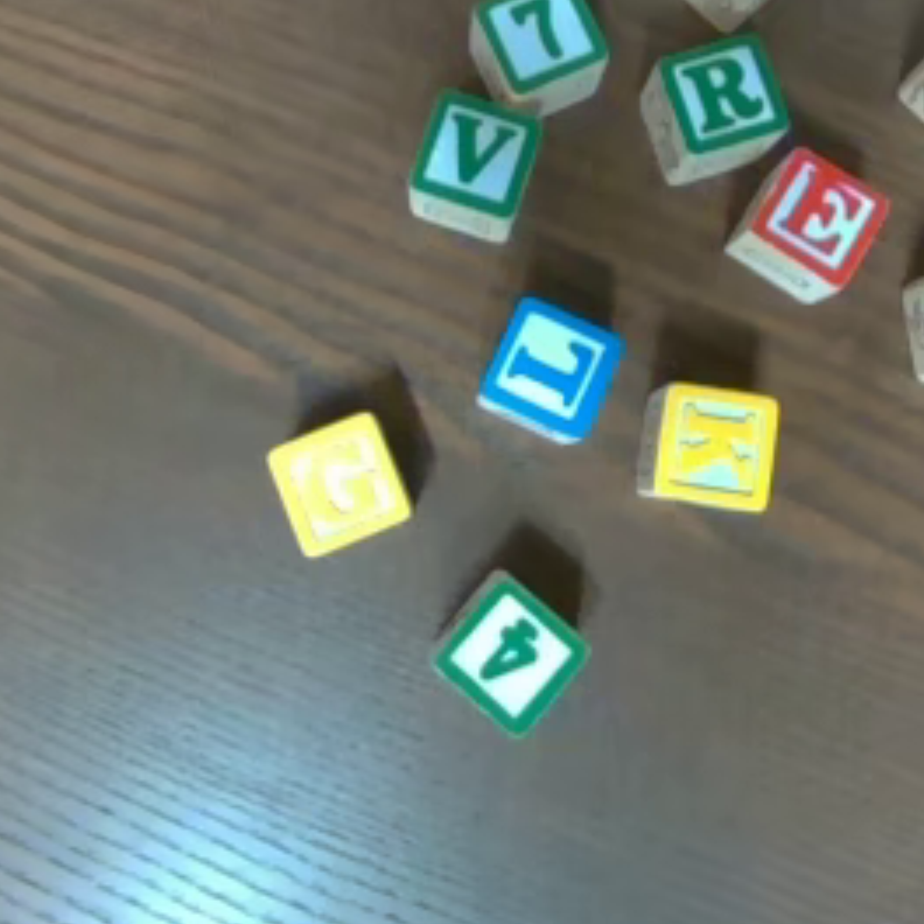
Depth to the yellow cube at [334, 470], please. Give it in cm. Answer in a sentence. In this image, the depth of the yellow cube at [334, 470] is roughly 29.8 centimetres.
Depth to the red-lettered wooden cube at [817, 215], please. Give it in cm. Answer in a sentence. In this image, the depth of the red-lettered wooden cube at [817, 215] is roughly 30.7 centimetres.
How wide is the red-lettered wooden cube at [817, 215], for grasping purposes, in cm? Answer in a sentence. The breadth of the red-lettered wooden cube at [817, 215] is about 3.2 centimetres.
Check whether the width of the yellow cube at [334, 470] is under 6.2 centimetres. yes
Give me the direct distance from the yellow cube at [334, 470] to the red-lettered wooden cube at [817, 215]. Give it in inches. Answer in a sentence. Measured point to point, the yellow cube at [334, 470] and the red-lettered wooden cube at [817, 215] are 5.8 inches apart.
